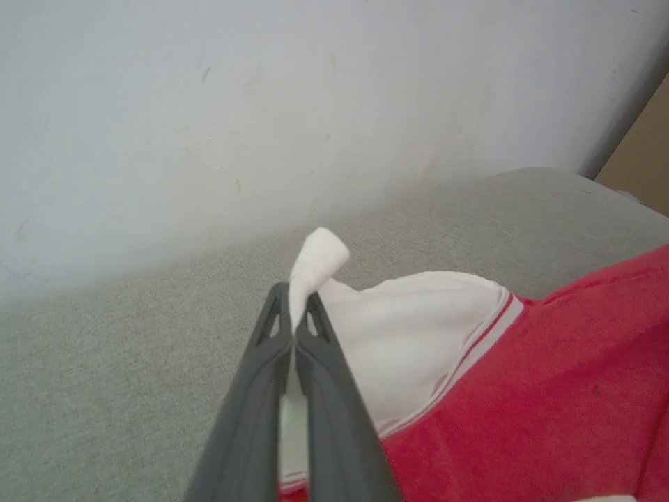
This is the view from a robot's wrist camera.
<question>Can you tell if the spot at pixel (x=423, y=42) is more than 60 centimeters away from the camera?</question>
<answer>No</answer>
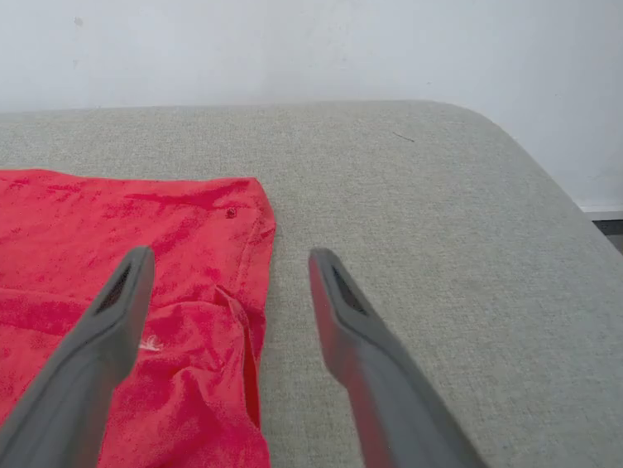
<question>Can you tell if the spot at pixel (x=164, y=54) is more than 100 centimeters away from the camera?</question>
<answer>No</answer>
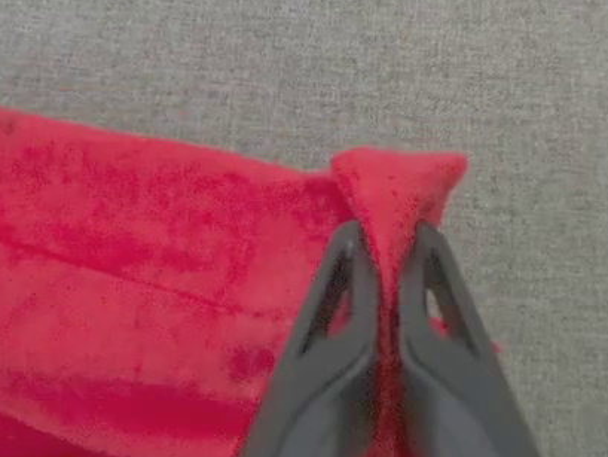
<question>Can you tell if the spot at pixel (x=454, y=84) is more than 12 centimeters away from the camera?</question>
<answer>Yes</answer>
